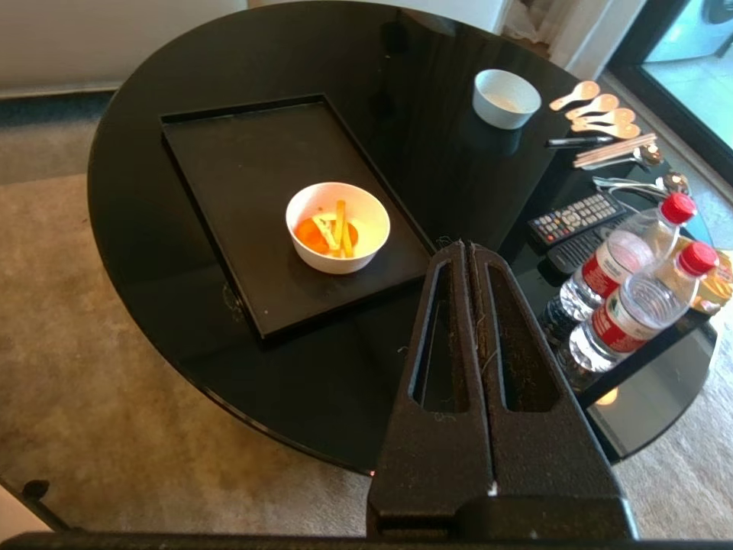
[request] Which side edge, right or left, could the black tray located at (252, 151) reach only after the longer sideways trip?
[reply] Right
[request] The black tray located at (252, 151) is bigger than the white dish located at (313, 201) in real life: true or false?
[reply] True
[request] If each had a box made to fit it snugly and you swapped their boxes, which would not fit in its new box, the white dish located at (313, 201) or the black tray located at (252, 151)?
[reply] The black tray
[request] If the arm reached for the image centre instead of the black tray located at (252, 151), which way would it be off from the black tray located at (252, 151), left or right?
[reply] Right
